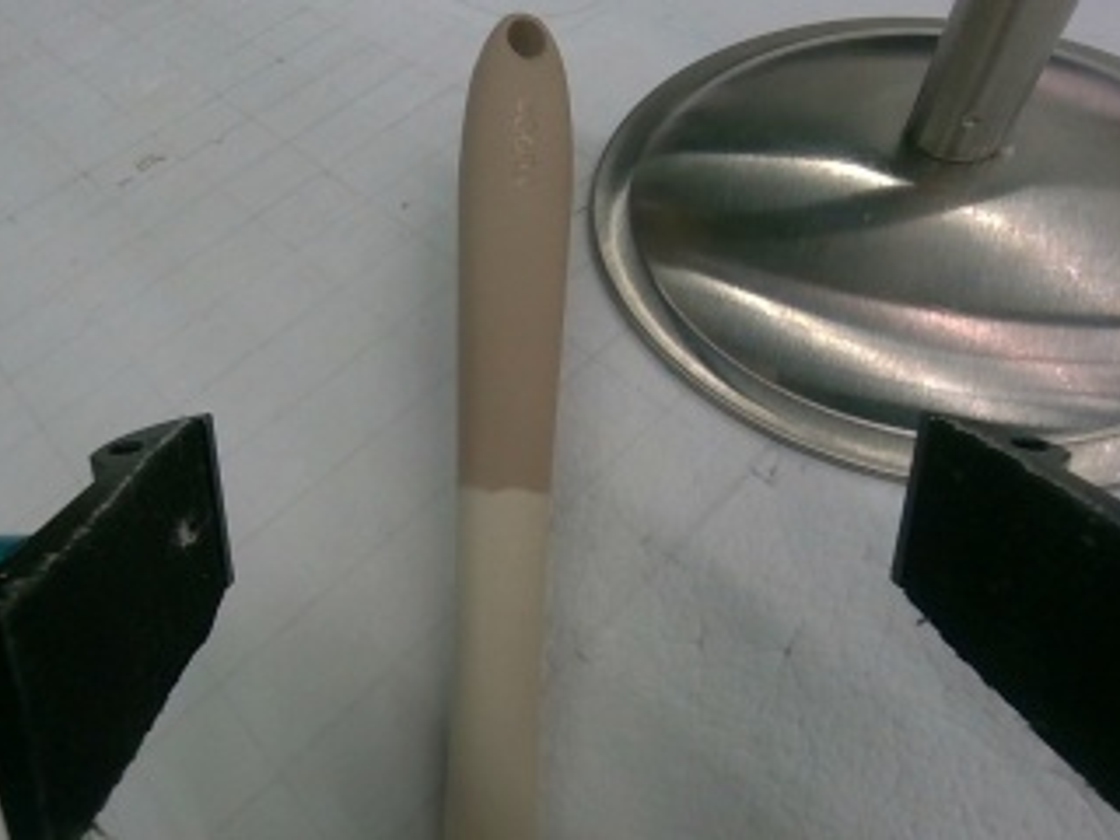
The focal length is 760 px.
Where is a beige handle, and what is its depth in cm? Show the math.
Location: (512, 358)
Edge pixels: (459, 425), (553, 430)
Size in pixels = sqrt((553 - 459)^2 + (430 - 425)^2) = 94 px
Actual size ≈ 1.6 cm
Depth = focal length * actual size / size in pixels = 760 * 1.6 / 94 = 12.9 cm
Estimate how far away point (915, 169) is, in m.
0.16
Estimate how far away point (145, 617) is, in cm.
7.3
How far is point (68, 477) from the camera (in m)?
0.16
